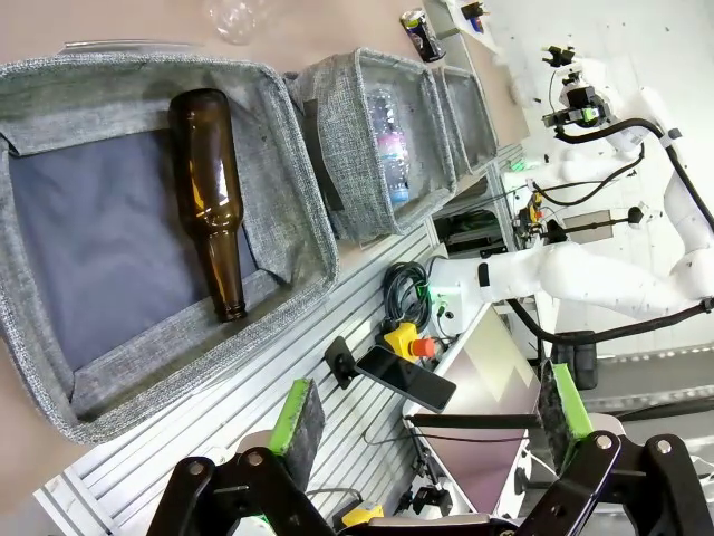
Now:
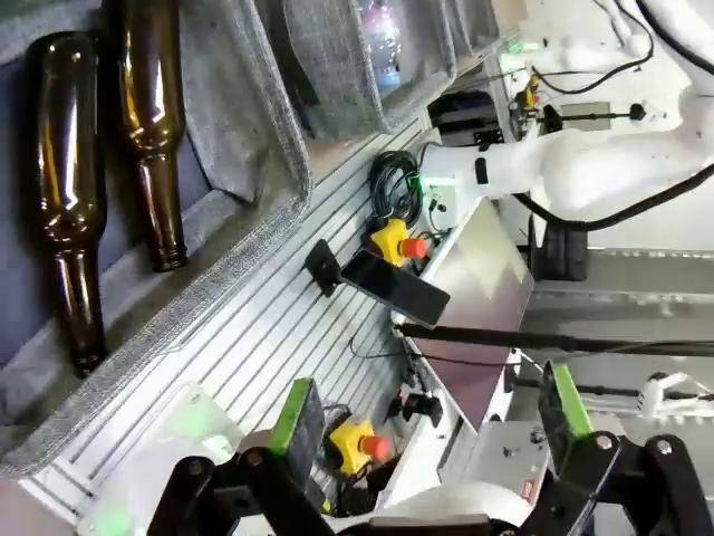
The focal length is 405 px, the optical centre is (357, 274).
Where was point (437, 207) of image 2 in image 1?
[445, 314]
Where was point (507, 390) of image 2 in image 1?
[517, 491]
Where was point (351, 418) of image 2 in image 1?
[363, 504]
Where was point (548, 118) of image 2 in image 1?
[552, 233]
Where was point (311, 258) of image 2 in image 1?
[330, 352]
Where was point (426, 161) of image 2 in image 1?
[434, 272]
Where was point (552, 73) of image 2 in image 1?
[553, 187]
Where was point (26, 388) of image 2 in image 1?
[91, 394]
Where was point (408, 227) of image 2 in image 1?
[418, 331]
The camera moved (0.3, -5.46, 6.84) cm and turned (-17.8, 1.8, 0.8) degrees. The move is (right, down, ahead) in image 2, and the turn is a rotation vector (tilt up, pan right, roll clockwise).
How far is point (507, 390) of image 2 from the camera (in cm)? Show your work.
In image 1: (517, 491)
Lens distortion: too large to triangulate
Depth by eye ≈ 126.2 cm
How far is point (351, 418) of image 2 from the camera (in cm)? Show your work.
In image 1: (363, 504)
Lens distortion: too large to triangulate
Depth by eye ≈ 67.0 cm
